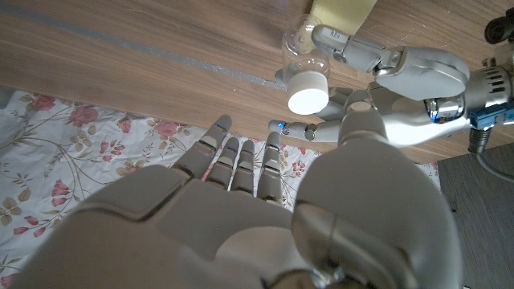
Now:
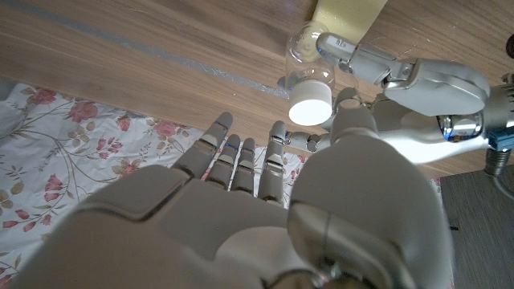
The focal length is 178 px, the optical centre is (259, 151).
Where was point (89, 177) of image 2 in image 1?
[94, 181]
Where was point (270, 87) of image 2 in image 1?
[269, 81]
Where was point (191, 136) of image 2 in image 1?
[192, 134]
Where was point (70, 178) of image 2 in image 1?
[75, 182]
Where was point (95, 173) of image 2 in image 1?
[99, 176]
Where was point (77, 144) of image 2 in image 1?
[80, 149]
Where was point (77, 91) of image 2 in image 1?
[76, 95]
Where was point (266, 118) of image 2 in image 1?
[265, 112]
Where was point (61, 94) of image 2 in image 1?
[60, 99]
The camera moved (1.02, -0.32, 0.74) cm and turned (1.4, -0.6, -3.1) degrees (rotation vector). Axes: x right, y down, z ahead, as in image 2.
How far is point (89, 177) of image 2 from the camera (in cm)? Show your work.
In image 1: (94, 181)
Lens distortion: small
With the camera's turn undone = (94, 181) rotated by (-1.4, 0.6, 3.1) degrees = (95, 176)
Shift in x = 95 - 89 = 6 px, too small to triangulate
Depth ≈ 45.6 cm
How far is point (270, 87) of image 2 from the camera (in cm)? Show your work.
In image 1: (269, 81)
Lens distortion: small, but non-square pixels can throw off triangulation
Depth ≈ 36.4 cm
